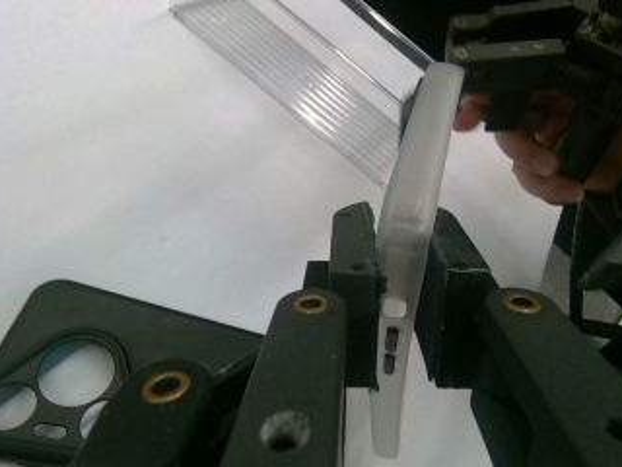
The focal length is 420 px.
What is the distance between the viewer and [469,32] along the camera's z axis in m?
0.194

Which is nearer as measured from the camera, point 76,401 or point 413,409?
point 76,401

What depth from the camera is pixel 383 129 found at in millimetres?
409

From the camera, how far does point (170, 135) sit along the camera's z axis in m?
0.303

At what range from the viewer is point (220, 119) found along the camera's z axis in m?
0.331

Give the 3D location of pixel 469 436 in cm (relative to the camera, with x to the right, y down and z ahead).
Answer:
(10.4, 13.3, 26.7)

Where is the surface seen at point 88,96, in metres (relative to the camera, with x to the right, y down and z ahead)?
(-0.148, -0.092, 0.294)

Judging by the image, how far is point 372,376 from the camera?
0.273ft

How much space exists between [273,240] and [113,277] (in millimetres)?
99

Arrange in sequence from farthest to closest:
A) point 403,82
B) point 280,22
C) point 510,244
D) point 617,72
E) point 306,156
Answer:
1. point 403,82
2. point 280,22
3. point 510,244
4. point 306,156
5. point 617,72

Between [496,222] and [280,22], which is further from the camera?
[280,22]

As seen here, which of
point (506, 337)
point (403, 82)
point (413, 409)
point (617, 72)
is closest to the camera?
point (506, 337)

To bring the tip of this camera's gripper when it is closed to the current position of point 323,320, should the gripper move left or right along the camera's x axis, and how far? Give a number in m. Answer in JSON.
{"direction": "left", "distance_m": 0.017}

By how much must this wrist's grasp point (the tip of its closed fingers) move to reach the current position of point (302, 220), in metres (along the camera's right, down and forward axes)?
(-0.025, -0.011, 0.199)

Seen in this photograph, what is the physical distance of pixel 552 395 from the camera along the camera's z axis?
0.162 feet

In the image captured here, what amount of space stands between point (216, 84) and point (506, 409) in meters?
0.340

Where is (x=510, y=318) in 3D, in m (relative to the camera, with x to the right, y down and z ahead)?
(0.032, 0.014, 0.066)

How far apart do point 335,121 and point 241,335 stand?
226 millimetres

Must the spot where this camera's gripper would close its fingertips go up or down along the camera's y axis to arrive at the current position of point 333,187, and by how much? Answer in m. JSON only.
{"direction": "up", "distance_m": 0.039}

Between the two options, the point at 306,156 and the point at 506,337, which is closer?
the point at 506,337

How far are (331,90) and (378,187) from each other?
11.5 cm

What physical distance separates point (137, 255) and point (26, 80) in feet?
0.462

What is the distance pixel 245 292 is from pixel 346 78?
268 millimetres

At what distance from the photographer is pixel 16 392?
0.616 feet

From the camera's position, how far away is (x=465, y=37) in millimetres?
195

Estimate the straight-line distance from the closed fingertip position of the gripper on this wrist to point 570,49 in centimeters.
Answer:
14.6

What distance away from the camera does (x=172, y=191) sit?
0.279 m
